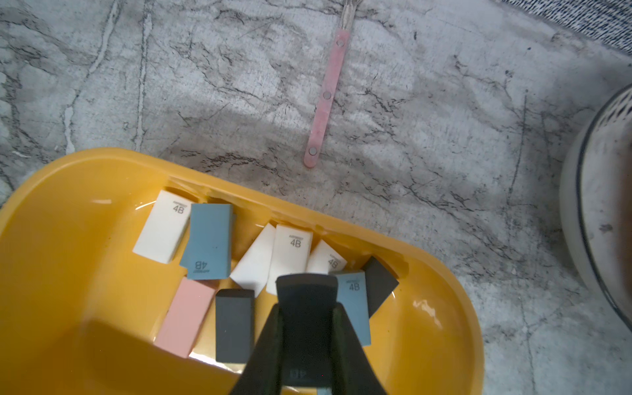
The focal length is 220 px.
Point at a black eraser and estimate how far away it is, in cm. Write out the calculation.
Location: (233, 301)
Edges: (215, 326), (253, 326)
Span in pixels = 253 - 215 = 38 px
Actual span ≈ 2.5 cm
Depth = focal length · actual span / span in pixels = 220 · 2.5 / 38 = 14.5 cm
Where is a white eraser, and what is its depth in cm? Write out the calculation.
Location: (293, 240)
Edges: (271, 258), (306, 264)
Span in pixels = √((306 - 271)² + (264 - 258)²) = 36 px
Actual span ≈ 2.4 cm
Depth = focal length · actual span / span in pixels = 220 · 2.4 / 36 = 14.7 cm
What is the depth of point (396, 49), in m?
0.20
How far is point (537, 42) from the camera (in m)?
0.22
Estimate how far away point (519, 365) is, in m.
0.17
